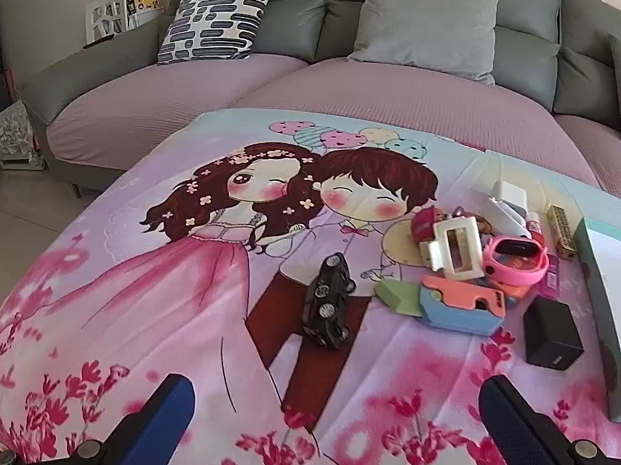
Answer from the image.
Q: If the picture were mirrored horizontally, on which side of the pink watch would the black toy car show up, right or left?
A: Right.
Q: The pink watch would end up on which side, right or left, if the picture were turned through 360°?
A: Right.
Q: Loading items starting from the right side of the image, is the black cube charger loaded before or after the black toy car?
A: Before.
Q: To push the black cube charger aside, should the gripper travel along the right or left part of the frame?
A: Right.
